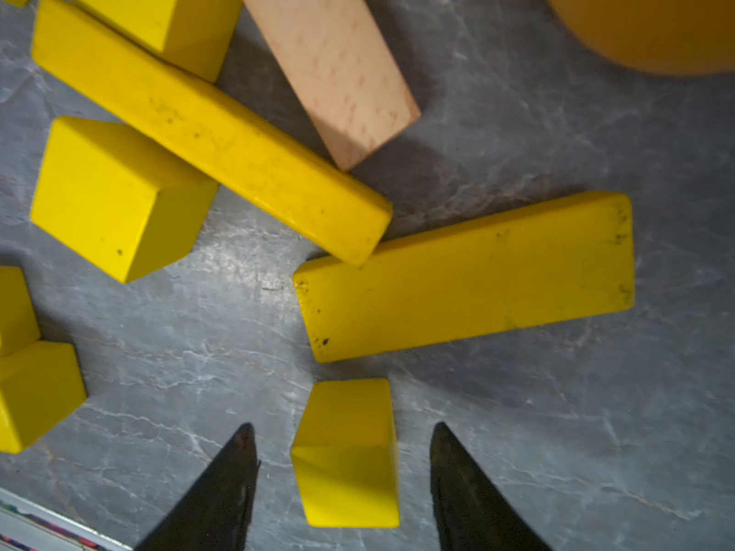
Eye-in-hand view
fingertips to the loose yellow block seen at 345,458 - 0.5 cm
